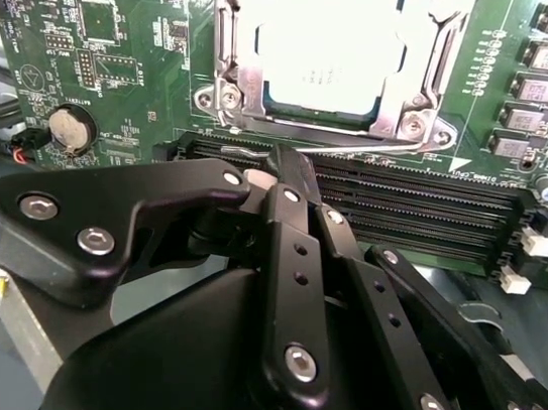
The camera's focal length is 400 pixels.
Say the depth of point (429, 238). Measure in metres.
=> approx. 0.177 m
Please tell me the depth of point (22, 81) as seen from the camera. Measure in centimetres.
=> approx. 18.0 cm
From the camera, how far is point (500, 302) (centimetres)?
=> approx. 17.7 cm
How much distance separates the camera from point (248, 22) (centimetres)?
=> approx. 13.8 cm
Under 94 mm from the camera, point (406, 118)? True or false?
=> false
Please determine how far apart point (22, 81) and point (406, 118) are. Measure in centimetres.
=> approx. 17.2 cm
